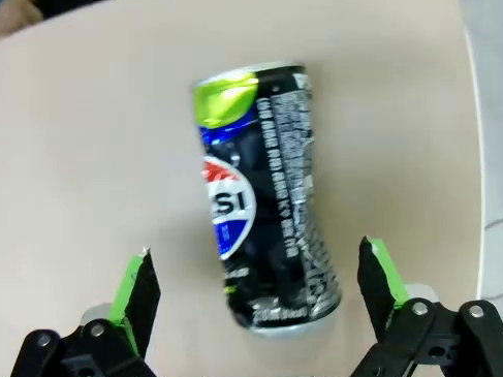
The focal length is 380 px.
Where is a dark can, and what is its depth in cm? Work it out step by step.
Position in the image: (252, 110)
Edge pixels: (247, 67), (286, 331)
Size in pixels = sqrt((286 - 247)^2 + (331 - 67)^2) = 267 px
Real size: about 10.6 cm
Depth = focal length * real size / size in pixels = 380 * 10.6 / 267 = 15.1 cm
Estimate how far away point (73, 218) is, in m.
0.205
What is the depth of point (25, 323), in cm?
22.1
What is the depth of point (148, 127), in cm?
19.3
